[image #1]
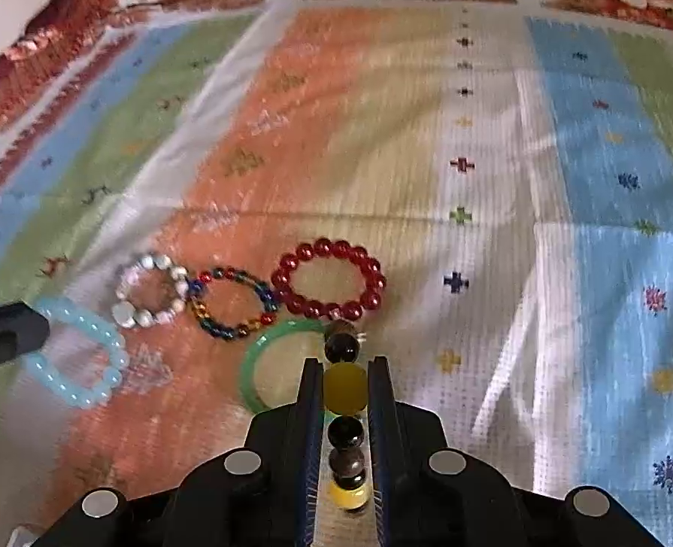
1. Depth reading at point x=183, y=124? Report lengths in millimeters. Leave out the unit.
458
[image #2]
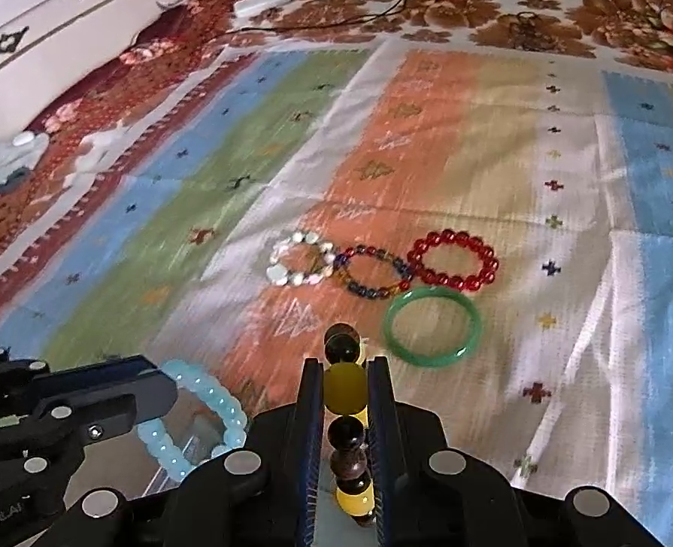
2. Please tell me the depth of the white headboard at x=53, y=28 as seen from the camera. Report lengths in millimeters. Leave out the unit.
852
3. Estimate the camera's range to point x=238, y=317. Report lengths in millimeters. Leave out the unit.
375
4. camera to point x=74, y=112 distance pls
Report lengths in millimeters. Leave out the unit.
778
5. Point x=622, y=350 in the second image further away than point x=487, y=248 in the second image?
No.
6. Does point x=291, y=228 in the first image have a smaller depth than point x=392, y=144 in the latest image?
Yes.
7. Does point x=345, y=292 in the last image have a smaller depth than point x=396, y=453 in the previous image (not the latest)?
No.
